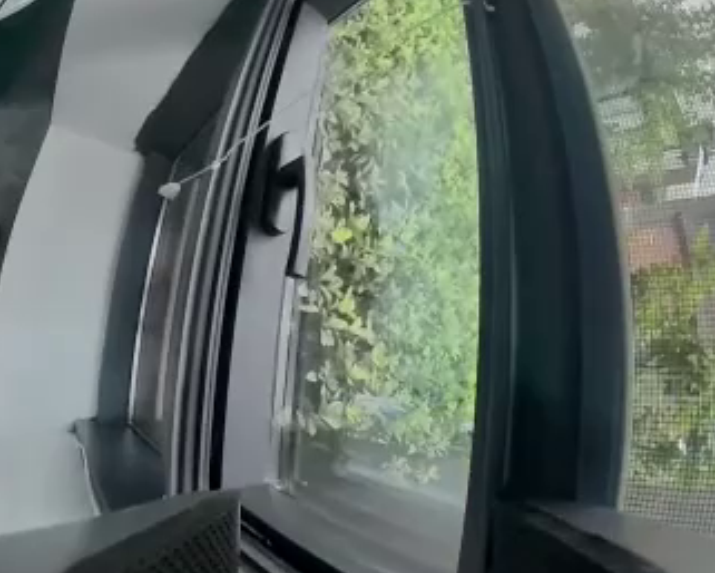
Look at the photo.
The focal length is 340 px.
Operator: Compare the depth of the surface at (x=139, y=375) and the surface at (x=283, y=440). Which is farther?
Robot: surface at (x=139, y=375)
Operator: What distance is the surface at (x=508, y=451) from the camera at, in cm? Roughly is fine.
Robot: 8
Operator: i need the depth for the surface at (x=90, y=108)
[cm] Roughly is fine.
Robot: 67
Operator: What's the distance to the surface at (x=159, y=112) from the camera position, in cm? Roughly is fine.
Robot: 72
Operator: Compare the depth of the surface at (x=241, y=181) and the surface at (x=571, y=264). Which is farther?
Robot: surface at (x=241, y=181)
